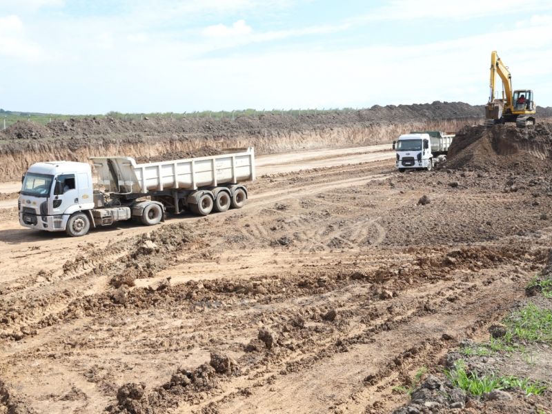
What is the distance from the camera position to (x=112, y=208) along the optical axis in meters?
18.7

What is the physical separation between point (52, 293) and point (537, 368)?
33.2 ft

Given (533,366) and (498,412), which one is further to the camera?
(533,366)

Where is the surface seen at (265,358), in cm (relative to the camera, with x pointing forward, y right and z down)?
(876, -17, 236)

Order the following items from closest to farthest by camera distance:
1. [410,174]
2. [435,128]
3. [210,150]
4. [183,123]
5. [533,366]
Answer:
[533,366] → [210,150] → [410,174] → [183,123] → [435,128]

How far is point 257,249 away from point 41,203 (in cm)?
683

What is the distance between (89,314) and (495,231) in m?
12.0

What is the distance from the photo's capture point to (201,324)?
10474mm

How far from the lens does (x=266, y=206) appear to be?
22029mm

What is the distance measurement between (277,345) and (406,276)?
4.77 meters

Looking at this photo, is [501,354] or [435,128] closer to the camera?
[501,354]

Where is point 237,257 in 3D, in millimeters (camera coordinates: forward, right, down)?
(15360, -1067, 1388)

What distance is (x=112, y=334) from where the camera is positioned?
10158 mm

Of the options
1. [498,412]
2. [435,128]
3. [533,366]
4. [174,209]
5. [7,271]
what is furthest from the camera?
[435,128]

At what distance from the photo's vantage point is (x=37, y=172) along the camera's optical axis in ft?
57.4

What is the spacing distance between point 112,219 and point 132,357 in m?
10.1

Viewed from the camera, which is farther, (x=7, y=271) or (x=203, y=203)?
(x=203, y=203)

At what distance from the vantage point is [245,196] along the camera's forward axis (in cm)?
2288

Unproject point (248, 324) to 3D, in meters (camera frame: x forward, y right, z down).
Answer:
(10.32, -0.50, 2.16)

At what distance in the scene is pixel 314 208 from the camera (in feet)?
70.8

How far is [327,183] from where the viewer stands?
28.6 metres

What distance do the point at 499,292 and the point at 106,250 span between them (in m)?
10.3

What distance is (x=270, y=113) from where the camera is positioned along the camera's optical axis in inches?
2334
